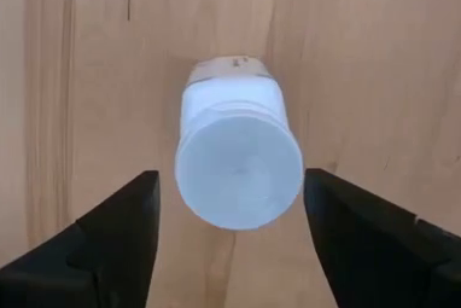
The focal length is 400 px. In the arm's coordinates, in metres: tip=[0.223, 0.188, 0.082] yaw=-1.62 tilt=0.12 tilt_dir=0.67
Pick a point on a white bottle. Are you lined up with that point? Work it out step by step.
White bottle: at (237, 151)
Where the gripper would land: (236, 178)
Gap right in the picture ≈ 0.000 m
Gap up in the picture ≈ 0.008 m
Picture right, in the arm's axes = (cos(yaw), sin(yaw)) = (cos(-1.62), sin(-1.62)) = (-0.049, -0.999)
Picture up, in the arm's axes = (-sin(yaw), cos(yaw)) = (0.999, -0.049)
Move = gap right · picture right + gap up · picture up = 0.000 · (-0.049, -0.999) + 0.008 · (0.999, -0.049) = (0.008, 0.000) m
New position = tip + move = (0.223, 0.188) + (0.008, 0.000) = (0.231, 0.188) m
Length of the move = √(0.008² + 0.000²) = 0.008 m
Lined up (within 0.02 m)? 0.008 < 0.02, so yes
